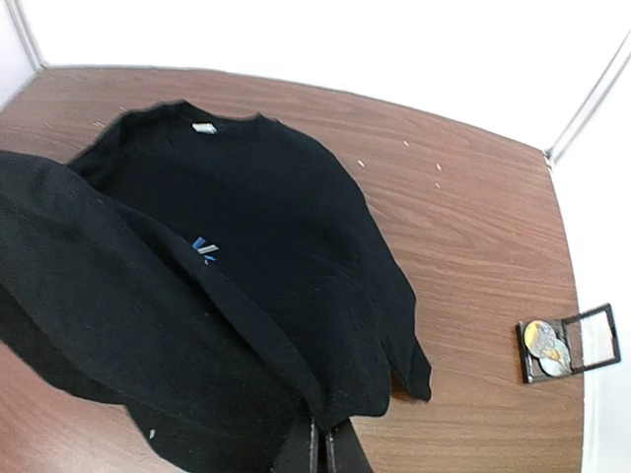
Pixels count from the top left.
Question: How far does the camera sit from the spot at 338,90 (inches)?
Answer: Its depth is about 20.3 inches.

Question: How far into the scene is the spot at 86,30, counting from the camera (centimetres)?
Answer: 49.0 centimetres or so.

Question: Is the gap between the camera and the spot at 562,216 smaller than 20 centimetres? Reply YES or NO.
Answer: NO.

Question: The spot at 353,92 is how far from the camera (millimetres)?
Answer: About 516 millimetres.

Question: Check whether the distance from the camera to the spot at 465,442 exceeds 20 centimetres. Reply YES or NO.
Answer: YES.

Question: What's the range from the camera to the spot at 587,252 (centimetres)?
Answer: Somewhere near 39.7 centimetres.

